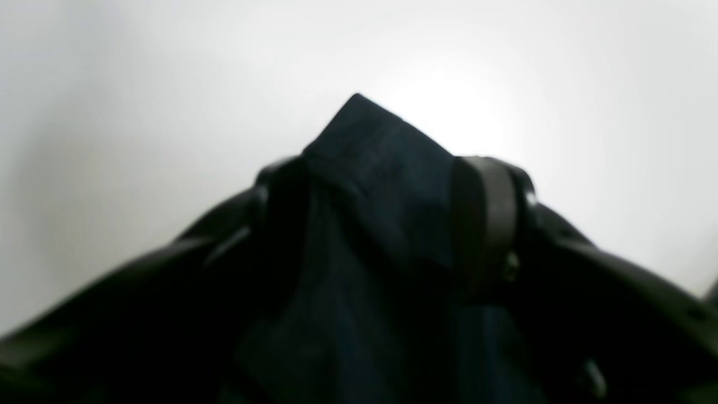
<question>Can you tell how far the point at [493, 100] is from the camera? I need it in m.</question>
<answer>Roughly 0.148 m</answer>
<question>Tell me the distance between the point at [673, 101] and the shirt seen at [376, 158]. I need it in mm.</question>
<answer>Roughly 143 mm</answer>
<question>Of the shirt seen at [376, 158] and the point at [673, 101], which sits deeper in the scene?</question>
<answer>The point at [673, 101]</answer>
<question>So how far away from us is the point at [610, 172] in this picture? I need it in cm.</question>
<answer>Roughly 13.9 cm</answer>
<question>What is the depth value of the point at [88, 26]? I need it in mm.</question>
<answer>Roughly 155 mm</answer>
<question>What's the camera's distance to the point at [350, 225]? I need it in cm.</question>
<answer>Roughly 12.5 cm</answer>
